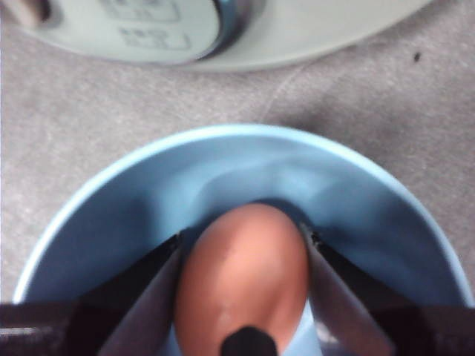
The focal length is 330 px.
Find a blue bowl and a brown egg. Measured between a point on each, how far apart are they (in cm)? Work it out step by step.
Blue bowl: pixel (190, 176), depth: about 11.8 cm
Brown egg: pixel (245, 277), depth: about 10.1 cm
Offset across the image: about 3.6 cm
Depth offset = 11.8 - 10.1 = 1.7 cm
Straight-line distance = sqrt(offset across the image^2 + depth offset^2) = sqrt(3.6^2 + 1.7^2) = 4.0 cm
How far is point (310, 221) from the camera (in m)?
0.14
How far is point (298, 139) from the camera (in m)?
0.09
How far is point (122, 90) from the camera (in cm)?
15.4
